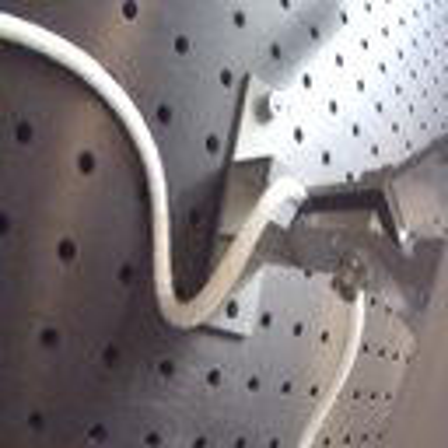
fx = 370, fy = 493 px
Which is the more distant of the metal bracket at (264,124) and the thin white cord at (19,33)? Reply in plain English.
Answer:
That's the metal bracket.
